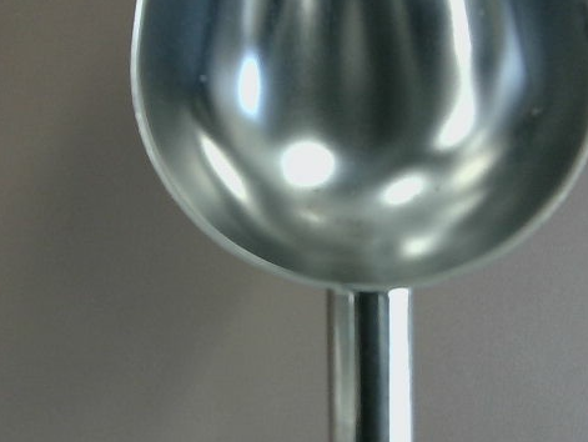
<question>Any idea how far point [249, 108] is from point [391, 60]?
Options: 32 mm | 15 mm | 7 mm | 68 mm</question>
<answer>32 mm</answer>
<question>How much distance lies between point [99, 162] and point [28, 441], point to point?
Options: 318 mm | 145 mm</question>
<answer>145 mm</answer>
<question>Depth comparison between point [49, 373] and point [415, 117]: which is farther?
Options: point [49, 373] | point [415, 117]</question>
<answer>point [49, 373]</answer>
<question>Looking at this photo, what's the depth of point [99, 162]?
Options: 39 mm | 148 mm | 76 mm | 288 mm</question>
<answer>288 mm</answer>
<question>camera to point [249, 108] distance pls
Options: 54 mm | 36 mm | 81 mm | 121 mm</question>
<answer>121 mm</answer>
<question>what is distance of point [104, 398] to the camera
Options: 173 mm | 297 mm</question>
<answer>297 mm</answer>
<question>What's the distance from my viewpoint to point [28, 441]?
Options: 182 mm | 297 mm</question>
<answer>297 mm</answer>
